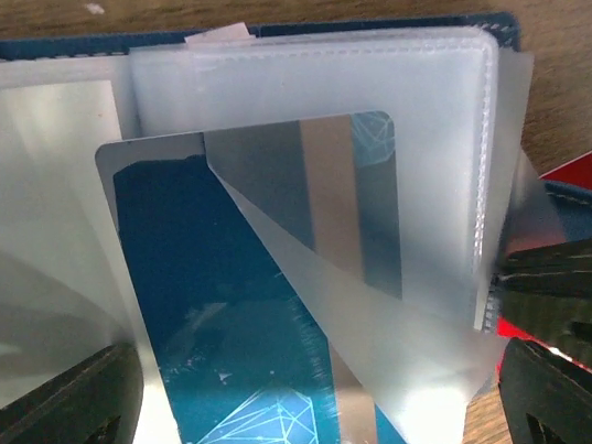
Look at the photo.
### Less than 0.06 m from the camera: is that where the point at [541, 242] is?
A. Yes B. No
B.

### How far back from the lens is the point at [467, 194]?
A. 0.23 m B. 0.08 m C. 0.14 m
B.

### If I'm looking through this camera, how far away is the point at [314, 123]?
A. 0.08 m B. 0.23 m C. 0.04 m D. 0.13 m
A.

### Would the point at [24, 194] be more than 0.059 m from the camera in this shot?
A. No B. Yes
B.

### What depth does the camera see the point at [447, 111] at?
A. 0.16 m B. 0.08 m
B.

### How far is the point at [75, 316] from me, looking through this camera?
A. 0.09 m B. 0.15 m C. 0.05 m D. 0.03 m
A.

